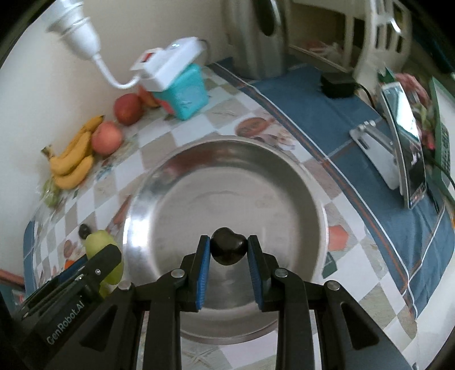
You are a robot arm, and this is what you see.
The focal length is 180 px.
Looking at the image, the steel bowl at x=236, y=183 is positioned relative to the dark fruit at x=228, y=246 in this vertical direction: up.
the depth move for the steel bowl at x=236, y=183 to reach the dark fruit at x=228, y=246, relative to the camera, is closer
